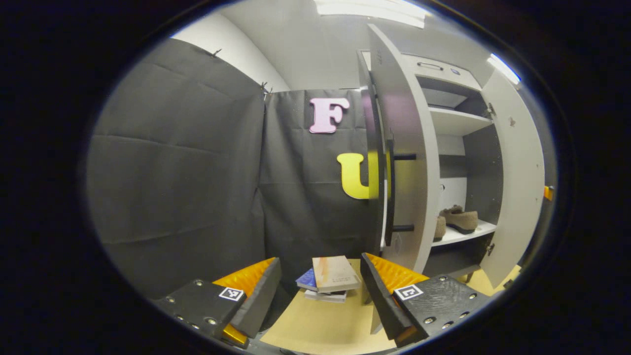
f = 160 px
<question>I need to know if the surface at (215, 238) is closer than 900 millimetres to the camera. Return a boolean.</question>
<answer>true</answer>
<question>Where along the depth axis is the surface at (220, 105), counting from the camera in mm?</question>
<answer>645 millimetres</answer>
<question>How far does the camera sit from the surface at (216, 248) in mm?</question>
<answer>589 millimetres</answer>
